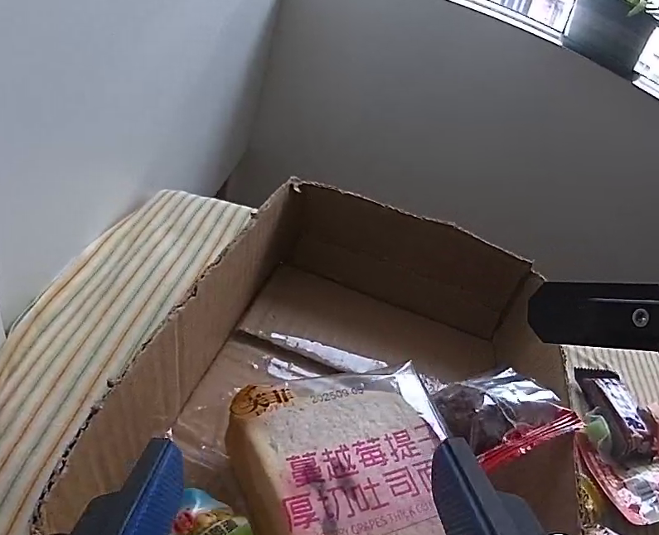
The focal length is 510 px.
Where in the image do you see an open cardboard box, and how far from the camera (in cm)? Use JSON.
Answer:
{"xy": [385, 262], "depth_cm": 32.2}

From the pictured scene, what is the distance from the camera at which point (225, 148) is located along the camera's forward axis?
2.041 feet

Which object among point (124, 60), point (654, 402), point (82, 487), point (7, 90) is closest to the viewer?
point (82, 487)

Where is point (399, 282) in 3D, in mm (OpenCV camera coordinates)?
(45, 10, 325)

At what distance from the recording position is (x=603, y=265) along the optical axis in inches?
33.12

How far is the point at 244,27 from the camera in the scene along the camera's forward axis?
531 millimetres

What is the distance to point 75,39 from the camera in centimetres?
20.6

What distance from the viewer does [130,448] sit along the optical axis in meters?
0.17

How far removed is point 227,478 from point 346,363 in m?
0.10

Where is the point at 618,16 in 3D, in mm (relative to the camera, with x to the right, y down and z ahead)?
(440, -391, 619)

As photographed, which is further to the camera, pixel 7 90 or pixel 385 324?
pixel 385 324

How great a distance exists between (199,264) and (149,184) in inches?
4.41

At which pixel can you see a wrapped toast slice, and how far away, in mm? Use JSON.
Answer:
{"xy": [360, 527], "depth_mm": 157}

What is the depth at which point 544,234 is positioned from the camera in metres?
0.82

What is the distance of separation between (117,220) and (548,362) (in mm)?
292

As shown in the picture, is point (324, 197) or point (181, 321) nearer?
point (181, 321)

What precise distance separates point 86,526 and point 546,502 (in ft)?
0.57

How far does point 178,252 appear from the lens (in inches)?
12.65

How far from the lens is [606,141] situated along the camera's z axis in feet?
2.37
